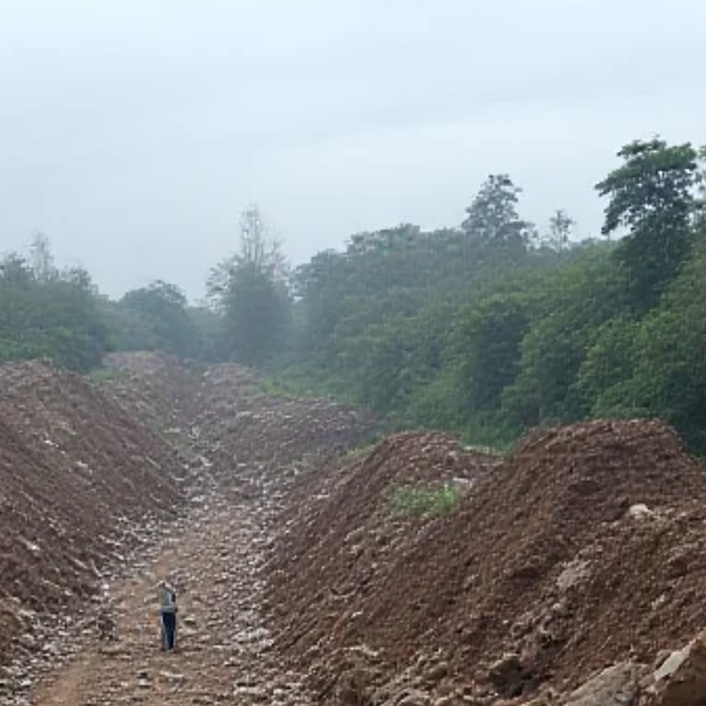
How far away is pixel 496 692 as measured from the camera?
10.4 meters

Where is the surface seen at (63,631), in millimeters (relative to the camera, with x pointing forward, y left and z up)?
(16620, 4607, -4420)

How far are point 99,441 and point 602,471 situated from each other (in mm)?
21748

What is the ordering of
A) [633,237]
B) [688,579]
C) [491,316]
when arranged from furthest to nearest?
[491,316] > [633,237] > [688,579]

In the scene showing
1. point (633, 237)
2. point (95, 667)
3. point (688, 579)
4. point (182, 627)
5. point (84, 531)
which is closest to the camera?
point (688, 579)

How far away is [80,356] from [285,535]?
4166 cm

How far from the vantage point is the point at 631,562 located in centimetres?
1102

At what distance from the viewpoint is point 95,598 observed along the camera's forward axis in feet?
63.2

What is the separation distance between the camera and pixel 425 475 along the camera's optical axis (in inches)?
830

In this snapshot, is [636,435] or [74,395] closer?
[636,435]

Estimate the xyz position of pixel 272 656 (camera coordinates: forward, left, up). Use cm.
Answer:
(1522, 114, -436)

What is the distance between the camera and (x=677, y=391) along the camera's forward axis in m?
26.7

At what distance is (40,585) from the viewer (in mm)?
18341

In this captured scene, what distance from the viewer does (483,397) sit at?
41883mm

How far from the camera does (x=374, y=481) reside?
897 inches

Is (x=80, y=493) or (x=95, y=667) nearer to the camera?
(x=95, y=667)

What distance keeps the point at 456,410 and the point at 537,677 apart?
106 feet

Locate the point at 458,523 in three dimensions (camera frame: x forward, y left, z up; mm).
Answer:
(15892, -1516, -2487)

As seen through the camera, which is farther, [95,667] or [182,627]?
[182,627]

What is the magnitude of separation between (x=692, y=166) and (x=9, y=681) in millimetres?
24101

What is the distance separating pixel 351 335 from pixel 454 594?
60683 mm

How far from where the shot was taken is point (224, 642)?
16.3 meters

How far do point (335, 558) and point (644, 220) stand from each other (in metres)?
17.5
